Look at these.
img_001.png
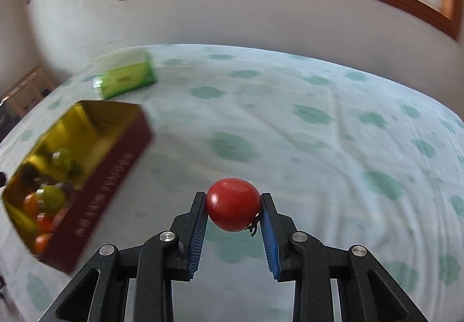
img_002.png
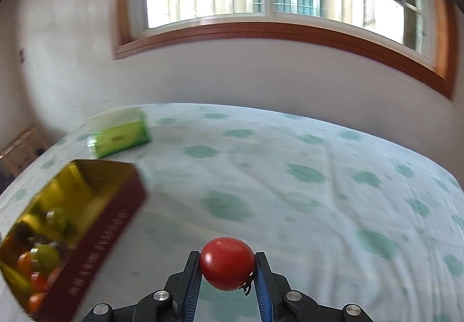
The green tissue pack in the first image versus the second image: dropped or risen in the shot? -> risen
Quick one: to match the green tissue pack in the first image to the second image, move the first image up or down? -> down
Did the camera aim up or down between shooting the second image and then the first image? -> down
